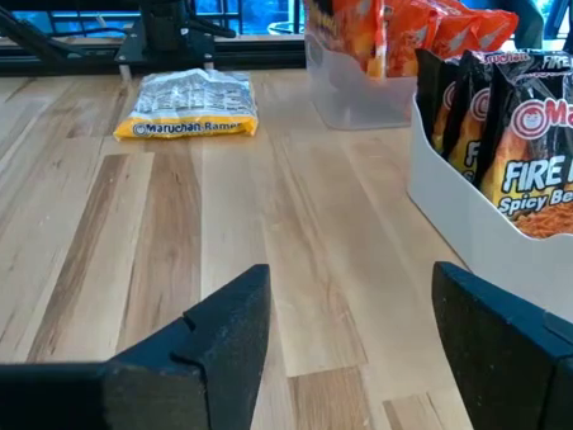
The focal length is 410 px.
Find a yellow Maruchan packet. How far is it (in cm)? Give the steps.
Location: (195, 102)
Edges: (134, 106), (253, 100)
Apparent size = √((253 − 134)² + (106 − 100)²) = 119 px
Physical size ≈ 11.9 cm
Distance = focal length × physical size ÷ apparent size = 410 × 11.9 ÷ 119 = 41.0 cm
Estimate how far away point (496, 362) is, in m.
0.075
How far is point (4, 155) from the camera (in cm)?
37.1
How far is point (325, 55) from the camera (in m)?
0.422
